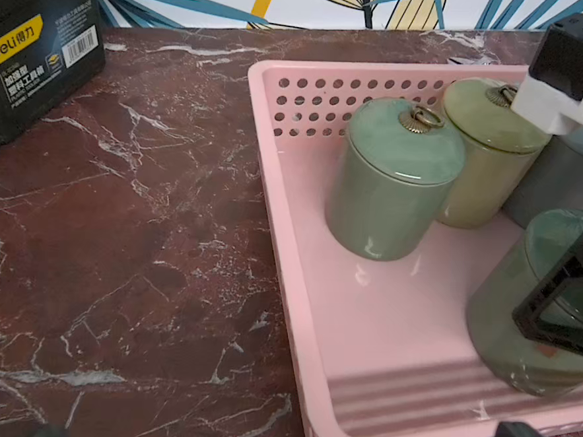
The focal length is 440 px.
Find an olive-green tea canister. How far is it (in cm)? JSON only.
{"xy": [406, 152], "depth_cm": 27.9}
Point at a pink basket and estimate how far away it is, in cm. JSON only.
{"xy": [401, 397], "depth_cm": 27.3}
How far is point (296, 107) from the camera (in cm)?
36.4
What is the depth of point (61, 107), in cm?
40.0
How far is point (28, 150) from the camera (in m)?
0.362
